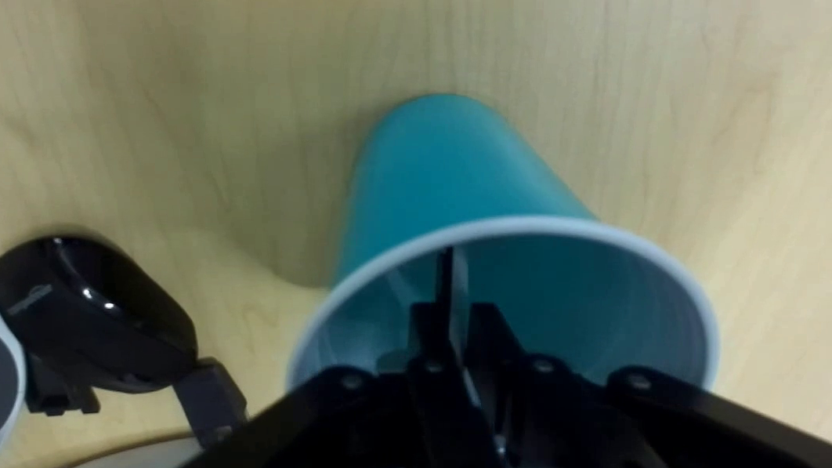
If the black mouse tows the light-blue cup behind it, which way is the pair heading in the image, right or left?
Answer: left
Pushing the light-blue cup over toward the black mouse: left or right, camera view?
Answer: left
